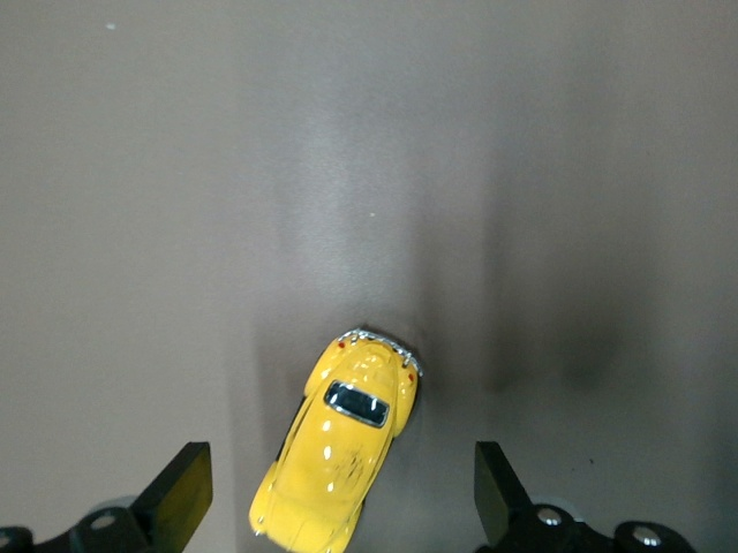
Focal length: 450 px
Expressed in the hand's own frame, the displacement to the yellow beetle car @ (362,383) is 0.6 cm to the right, 2.1 cm up and 1.3 cm forward.
